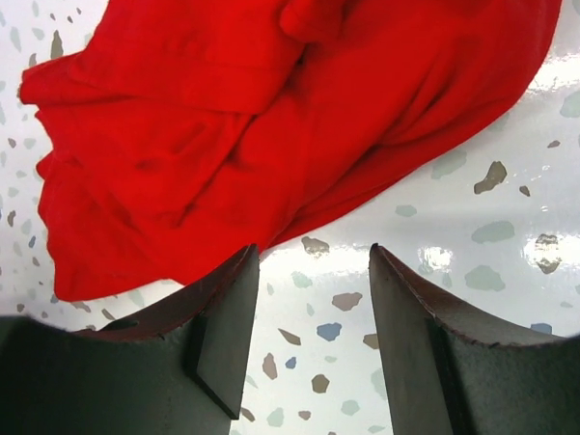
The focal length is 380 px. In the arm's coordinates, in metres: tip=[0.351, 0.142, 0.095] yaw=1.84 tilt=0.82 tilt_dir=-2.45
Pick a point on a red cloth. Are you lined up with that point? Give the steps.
Red cloth: at (205, 143)
Where the gripper would land, going straight down: (371, 221)
Error right in the image: about -0.081 m
Error up in the image: about 0.045 m
Image right, in the arm's axes = (cos(yaw), sin(yaw)) = (cos(1.84), sin(1.84)) = (-0.266, 0.964)
Image up, in the arm's axes = (-sin(yaw), cos(yaw)) = (-0.964, -0.266)
Move = error right * image right + error up * image up = -0.081 * (-0.266, 0.964) + 0.045 * (-0.964, -0.266) = (-0.022, -0.090) m
Goal = tip + move = (0.351, 0.142) + (-0.022, -0.090) = (0.329, 0.052) m
Distance to move = sqrt((-0.022)^2 + (-0.090)^2) = 0.093 m
Lined up (within 0.02 m)? 0.093 >= 0.02, so no
